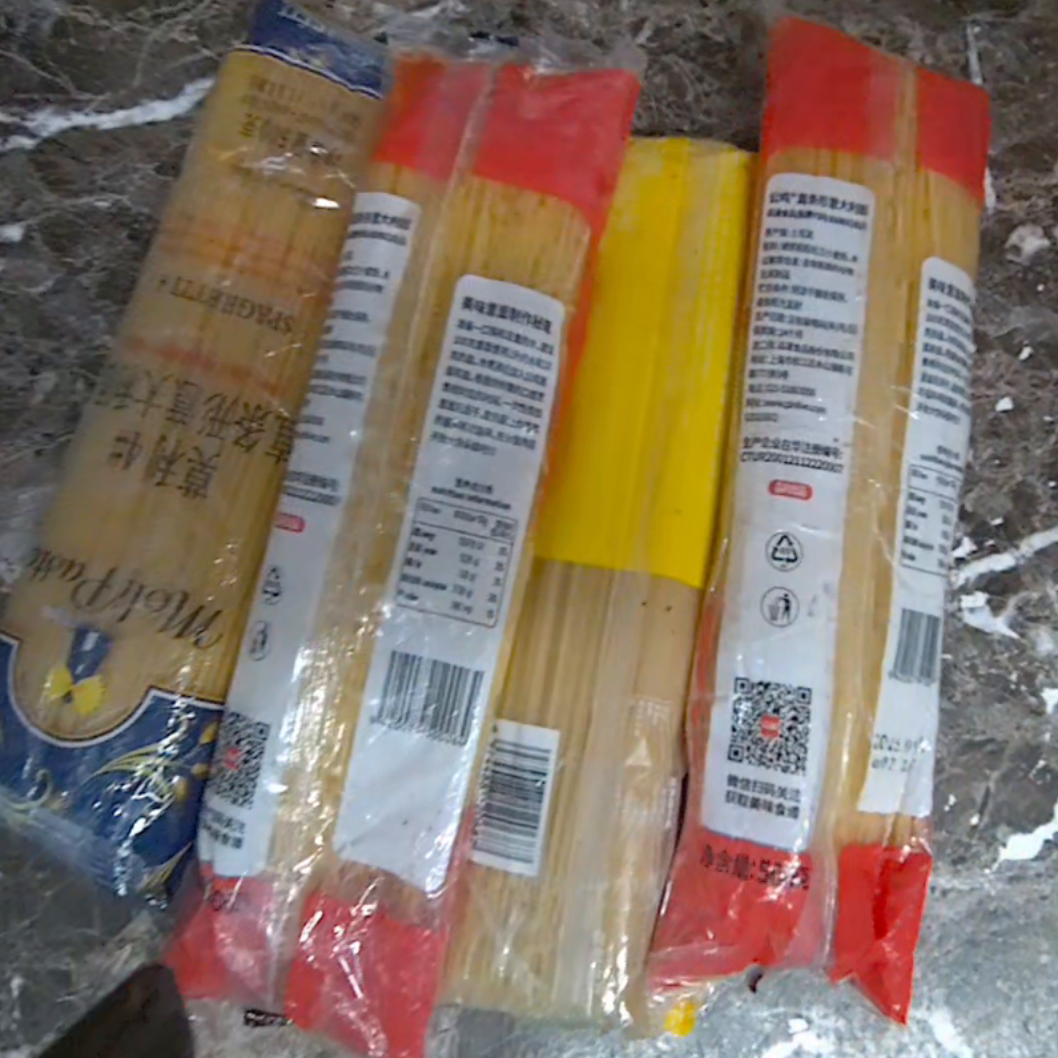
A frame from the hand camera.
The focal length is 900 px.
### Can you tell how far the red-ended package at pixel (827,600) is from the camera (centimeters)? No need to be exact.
26 centimeters.

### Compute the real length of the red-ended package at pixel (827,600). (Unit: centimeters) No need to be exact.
26 centimeters.

